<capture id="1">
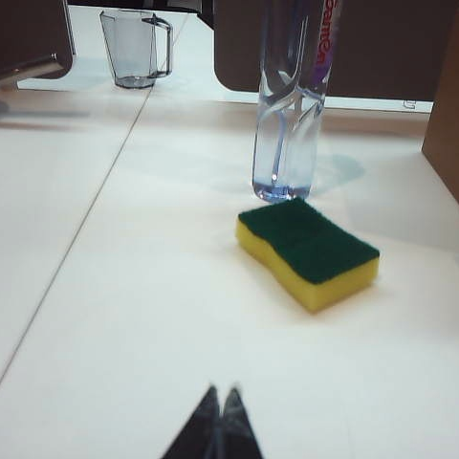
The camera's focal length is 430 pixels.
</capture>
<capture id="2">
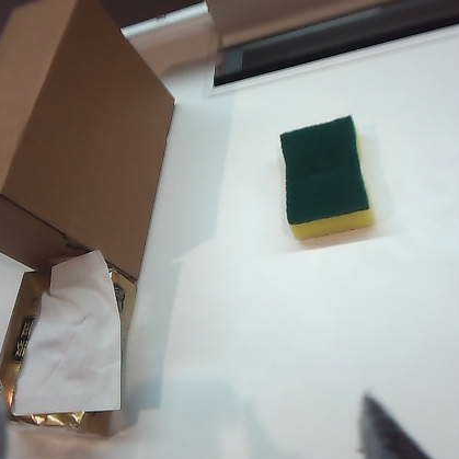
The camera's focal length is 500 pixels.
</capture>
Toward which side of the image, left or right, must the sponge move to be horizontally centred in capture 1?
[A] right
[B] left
B
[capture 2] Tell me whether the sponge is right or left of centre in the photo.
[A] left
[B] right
B
